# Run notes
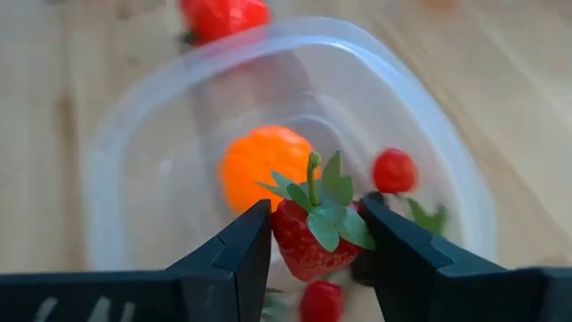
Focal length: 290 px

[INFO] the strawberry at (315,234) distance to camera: 0.09 metres
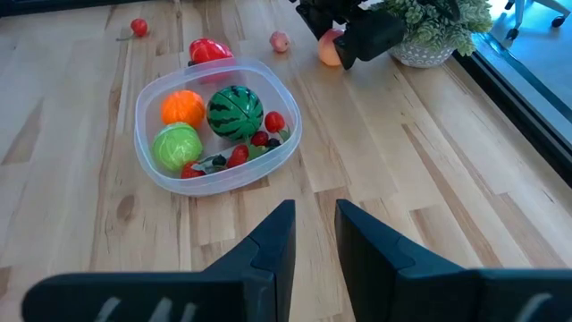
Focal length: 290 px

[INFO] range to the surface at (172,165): 0.29 metres
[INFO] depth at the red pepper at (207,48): 0.38 metres
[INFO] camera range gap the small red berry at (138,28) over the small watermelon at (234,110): 0.17 metres
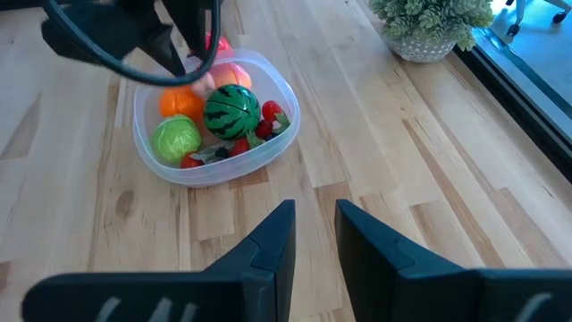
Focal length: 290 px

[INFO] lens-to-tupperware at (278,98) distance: 0.34 metres
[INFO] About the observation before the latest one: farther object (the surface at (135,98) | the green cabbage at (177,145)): The surface at (135,98)
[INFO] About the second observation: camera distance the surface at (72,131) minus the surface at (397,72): -0.07 metres
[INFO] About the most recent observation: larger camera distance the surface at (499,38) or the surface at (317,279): The surface at (499,38)
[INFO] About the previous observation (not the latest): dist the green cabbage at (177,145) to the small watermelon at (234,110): 0.07 metres
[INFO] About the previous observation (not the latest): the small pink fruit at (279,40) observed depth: 0.44 metres
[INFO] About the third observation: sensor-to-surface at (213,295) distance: 0.04 metres
